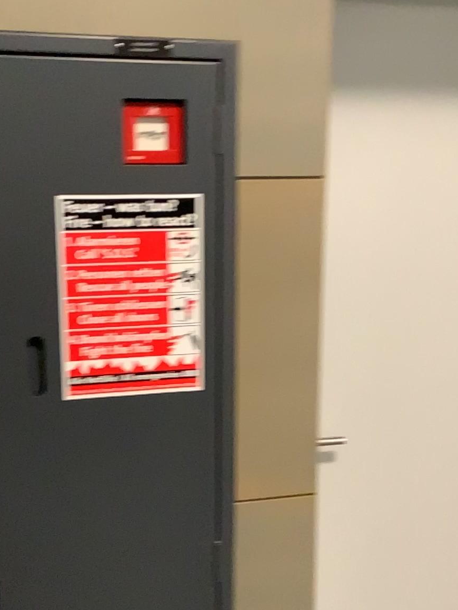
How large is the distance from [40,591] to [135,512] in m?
0.18

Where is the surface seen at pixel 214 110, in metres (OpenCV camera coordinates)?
(-0.02, -0.28, 1.21)

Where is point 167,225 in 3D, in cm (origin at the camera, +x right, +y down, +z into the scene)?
(-9, -12, 122)

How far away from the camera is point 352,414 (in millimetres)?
1926

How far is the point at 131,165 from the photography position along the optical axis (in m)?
1.19

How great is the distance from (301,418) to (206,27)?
59cm

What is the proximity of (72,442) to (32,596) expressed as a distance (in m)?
0.25

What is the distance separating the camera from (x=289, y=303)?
1269 millimetres

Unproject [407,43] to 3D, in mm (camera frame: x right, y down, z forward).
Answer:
(380, -557, 1829)

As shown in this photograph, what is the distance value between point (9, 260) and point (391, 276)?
3.29 feet

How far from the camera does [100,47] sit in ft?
3.77

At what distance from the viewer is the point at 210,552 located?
1.32 metres

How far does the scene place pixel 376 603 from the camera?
203 cm

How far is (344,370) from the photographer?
1.91 metres

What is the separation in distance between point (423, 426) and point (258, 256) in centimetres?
90

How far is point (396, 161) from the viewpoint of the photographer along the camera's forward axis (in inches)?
73.6

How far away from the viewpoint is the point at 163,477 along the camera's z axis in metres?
1.28

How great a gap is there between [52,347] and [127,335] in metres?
0.11
